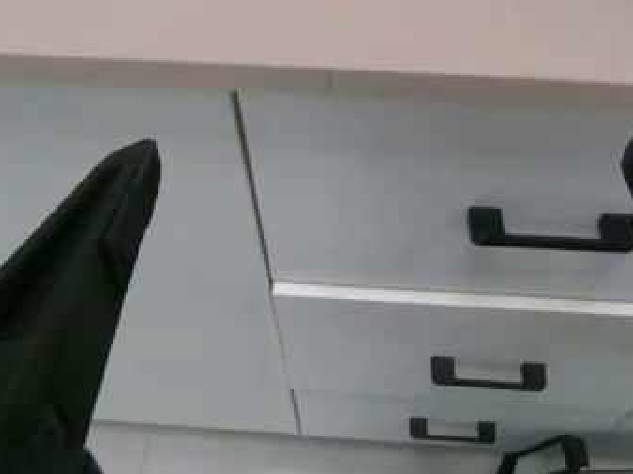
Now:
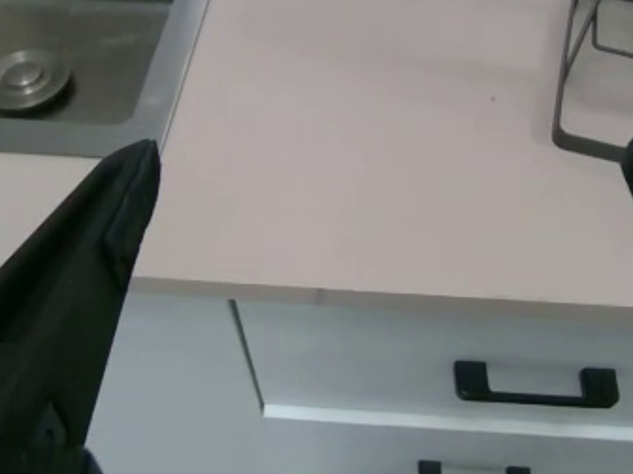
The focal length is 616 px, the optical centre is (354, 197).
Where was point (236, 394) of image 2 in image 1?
[245, 262]
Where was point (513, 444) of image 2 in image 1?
[529, 327]
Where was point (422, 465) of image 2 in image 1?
[435, 362]
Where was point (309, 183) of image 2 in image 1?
out of view
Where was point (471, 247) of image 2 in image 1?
[489, 31]
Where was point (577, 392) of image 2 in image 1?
[596, 237]
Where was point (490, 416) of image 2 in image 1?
[506, 293]
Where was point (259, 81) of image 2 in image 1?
out of view
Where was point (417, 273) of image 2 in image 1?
[433, 50]
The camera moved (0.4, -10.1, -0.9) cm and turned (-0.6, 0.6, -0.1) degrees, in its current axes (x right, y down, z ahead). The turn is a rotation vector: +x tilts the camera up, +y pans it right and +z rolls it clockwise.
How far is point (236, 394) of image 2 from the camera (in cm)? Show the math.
Match in image 1: (245, 262)
Lens distortion: small
Corrected for the turn = (245, 262) rotated by (0.6, -0.6, 0.1) degrees = (238, 255)
Disparity in y = 255 - 394 = -139 px
Pixels from centre = 255 - 197 = 58 px
Depth = (focal length * move down - pixels from centre * move ahead) / disparity = (616 * (-10.1) - 58 * (-0.9)) / (-139) = (-6221.6 - (-52.2)) / (-139) = -6169.4 / (-139) = 44.4 cm
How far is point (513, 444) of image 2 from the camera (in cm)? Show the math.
Match in image 1: (529, 327)
Lens distortion: small
Corrected for the turn = (529, 327) rotated by (0.6, -0.6, 0.1) degrees = (521, 320)
Disparity in y = 320 - 444 = -124 px
Pixels from centre = 320 - 197 = 123 px
Depth = (focal length * move down - pixels from centre * move ahead) / disparity = (616 * (-10.1) - 123 * (-0.9)) / (-124) = (-6221.6 - (-110.7)) / (-124) = -6110.9 / (-124) = 49.3 cm
